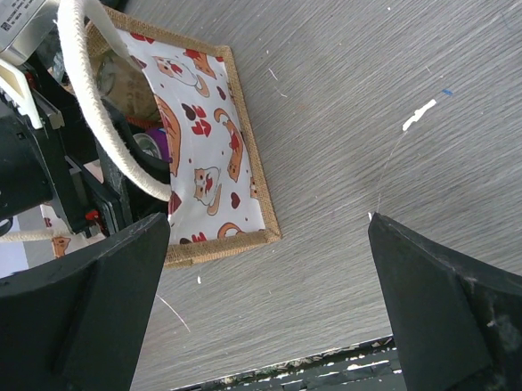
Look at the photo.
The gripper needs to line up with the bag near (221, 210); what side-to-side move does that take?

Left 4.3cm.

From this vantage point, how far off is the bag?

30.8cm.

